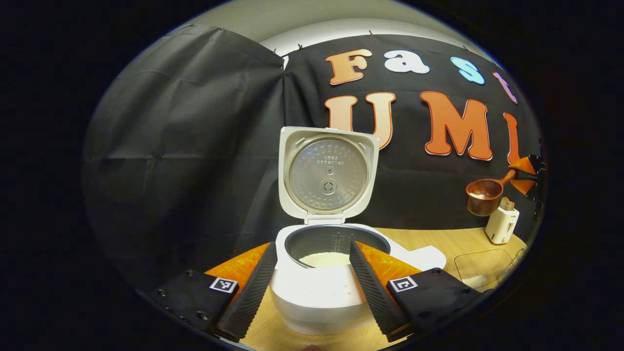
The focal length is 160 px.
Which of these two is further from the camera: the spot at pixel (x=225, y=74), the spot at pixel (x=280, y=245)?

The more distant is the spot at pixel (x=225, y=74).

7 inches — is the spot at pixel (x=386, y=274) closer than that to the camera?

Yes

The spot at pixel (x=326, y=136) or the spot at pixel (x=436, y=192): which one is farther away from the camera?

That's the spot at pixel (x=436, y=192).

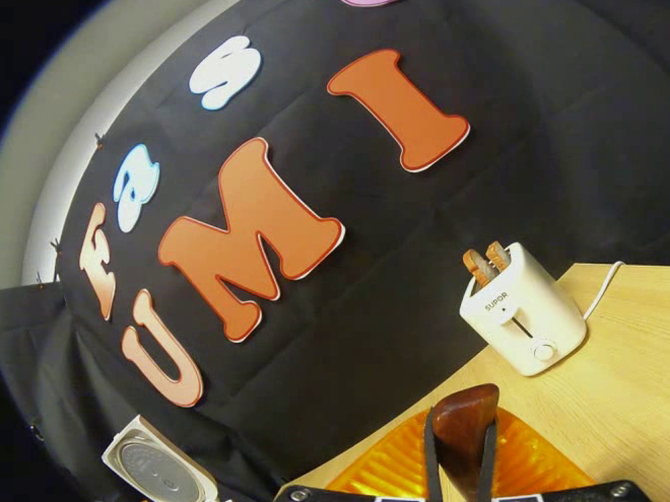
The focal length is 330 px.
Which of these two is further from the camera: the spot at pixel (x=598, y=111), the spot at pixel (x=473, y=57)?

The more distant is the spot at pixel (x=473, y=57).

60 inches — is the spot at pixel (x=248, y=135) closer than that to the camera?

Yes

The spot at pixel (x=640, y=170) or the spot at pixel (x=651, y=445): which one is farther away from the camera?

That's the spot at pixel (x=640, y=170).

